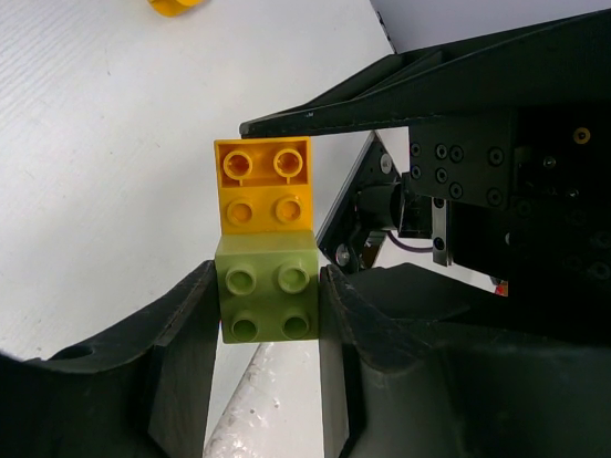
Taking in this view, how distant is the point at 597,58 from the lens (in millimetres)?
108

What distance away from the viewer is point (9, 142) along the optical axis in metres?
0.28

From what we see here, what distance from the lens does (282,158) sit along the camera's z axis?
13.9cm

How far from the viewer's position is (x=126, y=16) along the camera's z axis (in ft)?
1.11

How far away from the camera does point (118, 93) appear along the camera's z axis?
0.34 metres

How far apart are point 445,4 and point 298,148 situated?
0.60 metres

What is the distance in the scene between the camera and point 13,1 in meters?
0.28

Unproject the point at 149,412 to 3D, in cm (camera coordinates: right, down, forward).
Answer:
(-2.5, 3.0, 6.9)

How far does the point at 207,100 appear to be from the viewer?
0.40 m

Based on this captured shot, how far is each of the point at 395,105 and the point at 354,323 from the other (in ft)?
0.23

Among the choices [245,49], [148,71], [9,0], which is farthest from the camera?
[245,49]

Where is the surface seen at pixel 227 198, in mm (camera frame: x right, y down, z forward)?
(-26, -10, 140)

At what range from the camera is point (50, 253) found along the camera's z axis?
11.86 inches

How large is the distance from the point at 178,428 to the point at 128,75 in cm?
32.6

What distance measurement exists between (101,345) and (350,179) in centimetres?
51.4

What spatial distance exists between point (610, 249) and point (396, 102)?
2.99 inches

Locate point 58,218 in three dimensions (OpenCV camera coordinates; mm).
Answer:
(-181, -8, 305)

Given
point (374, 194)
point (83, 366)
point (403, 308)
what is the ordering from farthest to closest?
point (374, 194) > point (403, 308) > point (83, 366)

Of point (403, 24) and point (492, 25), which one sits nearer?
point (492, 25)

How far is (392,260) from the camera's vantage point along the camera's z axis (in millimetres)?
670

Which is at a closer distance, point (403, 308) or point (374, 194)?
point (403, 308)

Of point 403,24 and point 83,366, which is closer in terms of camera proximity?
point 83,366

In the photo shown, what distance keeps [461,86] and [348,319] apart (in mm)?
75
